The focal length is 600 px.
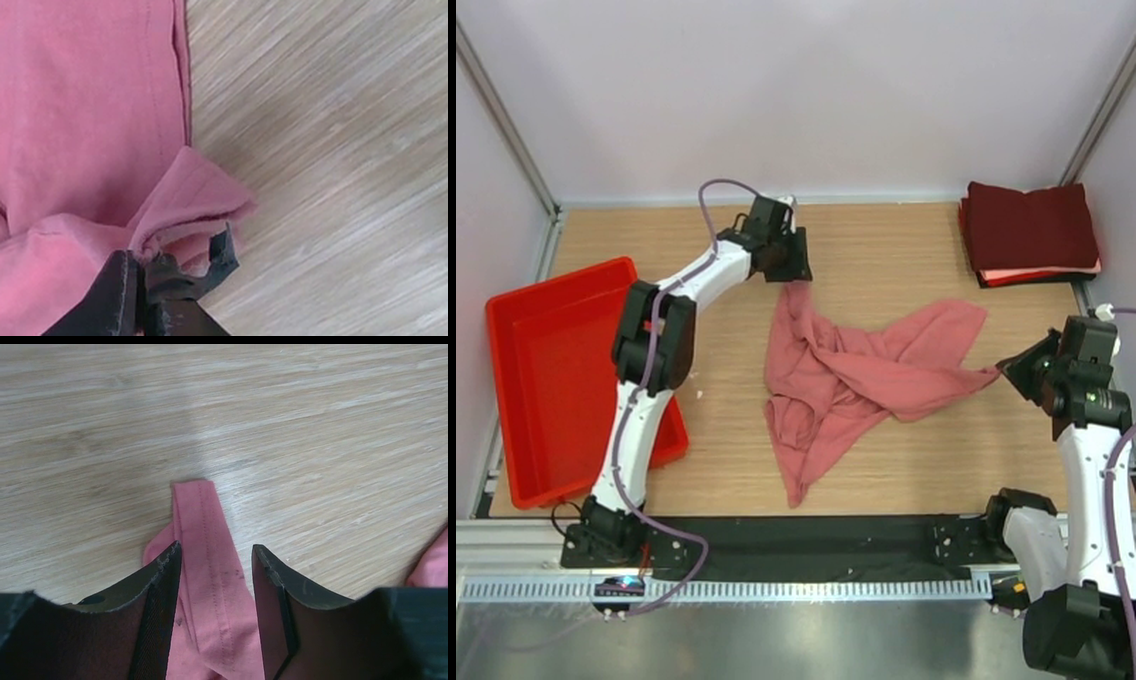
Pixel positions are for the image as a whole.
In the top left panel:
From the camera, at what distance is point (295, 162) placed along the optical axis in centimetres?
27.5

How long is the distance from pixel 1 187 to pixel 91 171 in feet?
0.207

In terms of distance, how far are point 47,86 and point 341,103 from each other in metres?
0.150

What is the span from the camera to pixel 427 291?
26.1 centimetres

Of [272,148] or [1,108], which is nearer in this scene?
[272,148]

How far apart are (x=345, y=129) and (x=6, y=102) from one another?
18.3cm

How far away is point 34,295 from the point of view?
1.020ft

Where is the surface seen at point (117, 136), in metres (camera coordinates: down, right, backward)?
(-0.016, -0.055, -0.308)

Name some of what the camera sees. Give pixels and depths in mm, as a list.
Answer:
- pink cloth (60, 131): 311 mm

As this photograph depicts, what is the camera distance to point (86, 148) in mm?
310

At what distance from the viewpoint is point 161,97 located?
294 millimetres

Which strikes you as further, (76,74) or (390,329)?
(76,74)

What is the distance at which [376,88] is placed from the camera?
254mm

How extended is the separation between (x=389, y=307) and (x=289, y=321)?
0.048 metres

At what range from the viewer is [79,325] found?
0.091 meters

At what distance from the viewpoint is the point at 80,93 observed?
1.020 ft

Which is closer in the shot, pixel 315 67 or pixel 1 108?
pixel 315 67

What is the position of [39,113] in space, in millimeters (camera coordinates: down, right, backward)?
(-28, -97, -309)
